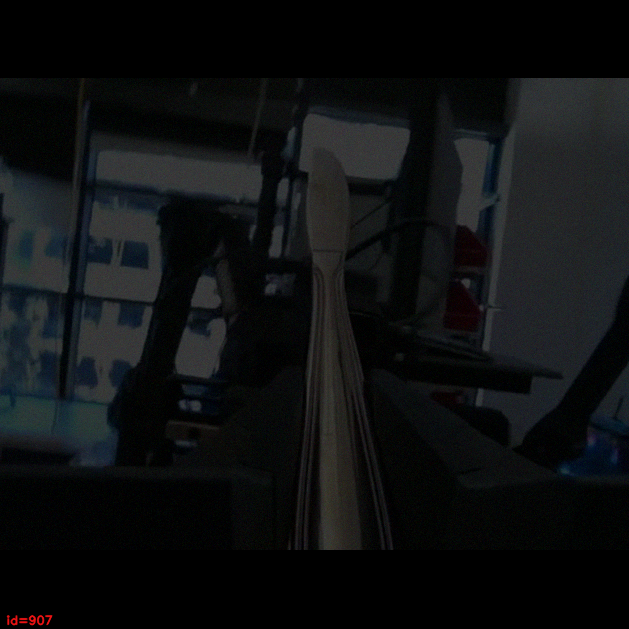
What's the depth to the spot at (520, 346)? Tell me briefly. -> 2.63 m or so.
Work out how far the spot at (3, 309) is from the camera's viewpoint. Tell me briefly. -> Around 2.77 m.
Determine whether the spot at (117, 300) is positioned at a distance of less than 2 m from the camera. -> no
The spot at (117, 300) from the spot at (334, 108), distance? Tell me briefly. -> That's roughly 2.04 m.
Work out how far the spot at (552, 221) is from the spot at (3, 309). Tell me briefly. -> ~3.61 m
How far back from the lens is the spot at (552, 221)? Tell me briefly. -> Roughly 2.65 m.
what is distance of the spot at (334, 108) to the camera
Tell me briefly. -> Around 2.99 m.
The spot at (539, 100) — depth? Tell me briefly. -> Estimated at 2.72 m.
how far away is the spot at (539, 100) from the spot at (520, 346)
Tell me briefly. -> Estimated: 1.54 m.
